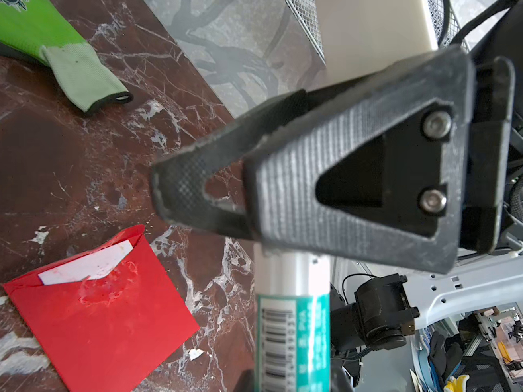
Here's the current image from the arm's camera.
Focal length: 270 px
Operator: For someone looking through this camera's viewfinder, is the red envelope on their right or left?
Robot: Left
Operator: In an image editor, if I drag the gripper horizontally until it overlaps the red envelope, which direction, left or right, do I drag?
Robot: Left
